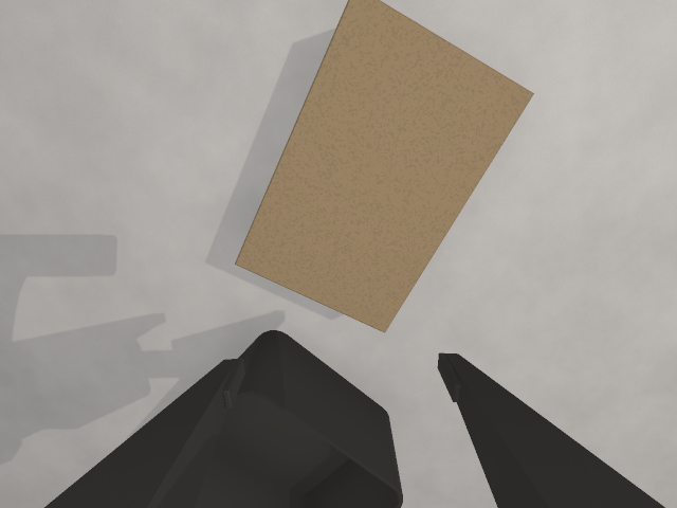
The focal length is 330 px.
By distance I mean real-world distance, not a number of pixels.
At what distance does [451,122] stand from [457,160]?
18mm

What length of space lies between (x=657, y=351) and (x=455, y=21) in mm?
274

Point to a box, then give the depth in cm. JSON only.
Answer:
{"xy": [379, 163], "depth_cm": 16.4}

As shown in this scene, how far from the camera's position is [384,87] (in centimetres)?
15.4

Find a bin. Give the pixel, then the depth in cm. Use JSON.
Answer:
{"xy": [291, 454], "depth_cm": 27.8}

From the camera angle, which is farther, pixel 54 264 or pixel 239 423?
pixel 239 423

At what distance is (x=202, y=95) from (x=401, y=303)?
0.555 ft

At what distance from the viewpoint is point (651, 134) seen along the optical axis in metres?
0.20

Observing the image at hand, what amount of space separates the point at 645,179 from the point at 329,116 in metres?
0.21

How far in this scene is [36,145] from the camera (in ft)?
0.68

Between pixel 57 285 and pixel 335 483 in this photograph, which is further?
pixel 335 483

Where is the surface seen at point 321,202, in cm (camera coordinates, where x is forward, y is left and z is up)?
(17.0, 0.9, 2.6)

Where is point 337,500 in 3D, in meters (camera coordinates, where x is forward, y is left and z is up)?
(0.255, 0.000, -0.190)

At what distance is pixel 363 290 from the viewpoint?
185 mm

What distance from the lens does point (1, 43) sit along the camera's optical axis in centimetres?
19.0

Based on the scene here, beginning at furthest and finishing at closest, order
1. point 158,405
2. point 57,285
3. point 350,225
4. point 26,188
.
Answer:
1. point 158,405
2. point 57,285
3. point 26,188
4. point 350,225

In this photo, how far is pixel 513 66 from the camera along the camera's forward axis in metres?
0.19

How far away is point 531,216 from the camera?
21.7 cm

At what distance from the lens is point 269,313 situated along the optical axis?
241 mm
